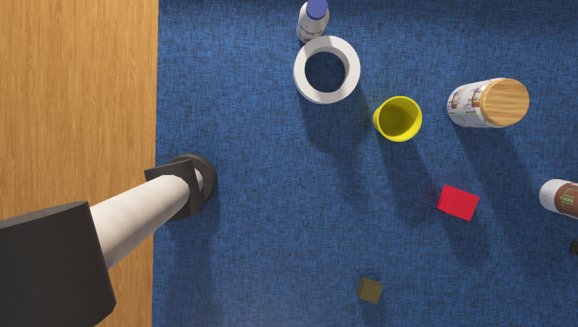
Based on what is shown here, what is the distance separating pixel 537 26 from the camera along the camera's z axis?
27.33 inches

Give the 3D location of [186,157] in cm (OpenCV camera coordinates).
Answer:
(-17.6, -1.1, 67.0)

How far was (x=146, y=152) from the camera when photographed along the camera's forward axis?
139.2 cm

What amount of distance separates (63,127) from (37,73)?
0.203 metres

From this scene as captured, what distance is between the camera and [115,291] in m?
1.443

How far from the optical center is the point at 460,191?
67.6cm

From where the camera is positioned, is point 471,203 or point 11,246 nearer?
point 11,246

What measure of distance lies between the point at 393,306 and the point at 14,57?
4.744 ft

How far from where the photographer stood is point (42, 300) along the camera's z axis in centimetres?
24.1

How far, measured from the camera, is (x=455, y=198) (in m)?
0.677

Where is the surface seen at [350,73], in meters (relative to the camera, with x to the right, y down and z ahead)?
(0.101, -0.150, 0.649)

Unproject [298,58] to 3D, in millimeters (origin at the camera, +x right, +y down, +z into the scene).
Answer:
(15, -174, 644)

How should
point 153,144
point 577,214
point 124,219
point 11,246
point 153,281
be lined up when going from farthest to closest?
point 153,144, point 153,281, point 577,214, point 124,219, point 11,246

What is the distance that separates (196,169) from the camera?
673mm

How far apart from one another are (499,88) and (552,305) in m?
0.464

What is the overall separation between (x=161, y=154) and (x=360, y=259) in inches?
16.29

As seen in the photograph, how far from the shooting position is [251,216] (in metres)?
0.719

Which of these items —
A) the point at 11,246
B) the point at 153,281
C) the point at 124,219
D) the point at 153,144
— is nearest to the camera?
the point at 11,246

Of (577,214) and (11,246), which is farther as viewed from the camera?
(577,214)

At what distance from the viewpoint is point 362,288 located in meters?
0.714

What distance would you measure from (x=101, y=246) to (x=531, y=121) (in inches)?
28.76

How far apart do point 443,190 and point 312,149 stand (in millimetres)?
253

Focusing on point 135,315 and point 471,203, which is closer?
point 471,203
